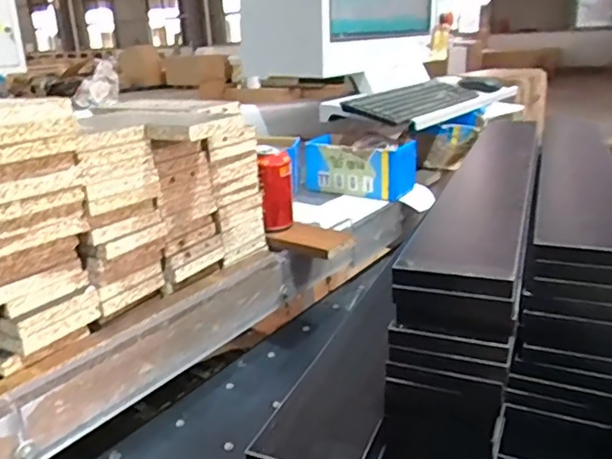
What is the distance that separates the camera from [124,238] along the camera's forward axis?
1.896 ft

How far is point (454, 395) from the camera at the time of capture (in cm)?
44.4

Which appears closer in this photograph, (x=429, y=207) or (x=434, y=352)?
(x=434, y=352)

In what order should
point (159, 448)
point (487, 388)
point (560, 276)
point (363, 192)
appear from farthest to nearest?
1. point (363, 192)
2. point (159, 448)
3. point (560, 276)
4. point (487, 388)

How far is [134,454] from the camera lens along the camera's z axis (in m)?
0.590

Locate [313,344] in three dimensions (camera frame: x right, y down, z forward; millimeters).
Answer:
(11, 161, 797)

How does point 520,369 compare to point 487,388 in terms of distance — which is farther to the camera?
point 520,369

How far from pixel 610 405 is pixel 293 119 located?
101.4 cm

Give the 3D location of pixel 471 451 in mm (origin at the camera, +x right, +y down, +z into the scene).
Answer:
(135, 181, 465)

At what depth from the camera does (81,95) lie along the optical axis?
2508mm

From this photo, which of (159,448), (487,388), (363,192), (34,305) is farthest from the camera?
(363,192)

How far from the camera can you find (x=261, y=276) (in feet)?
2.417

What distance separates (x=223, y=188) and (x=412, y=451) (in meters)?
0.384

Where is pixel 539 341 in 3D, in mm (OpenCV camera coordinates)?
(200, 96, 491)

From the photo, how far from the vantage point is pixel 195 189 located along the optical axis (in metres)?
0.674

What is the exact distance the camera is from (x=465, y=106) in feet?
3.713

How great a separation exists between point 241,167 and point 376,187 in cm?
35.6

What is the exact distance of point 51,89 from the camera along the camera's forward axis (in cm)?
242.5

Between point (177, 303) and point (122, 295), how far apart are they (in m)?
0.066

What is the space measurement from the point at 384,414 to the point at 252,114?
3.012 feet

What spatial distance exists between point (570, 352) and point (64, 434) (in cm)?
45.7

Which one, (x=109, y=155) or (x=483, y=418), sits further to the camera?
(x=109, y=155)

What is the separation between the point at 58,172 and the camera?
1.702 ft
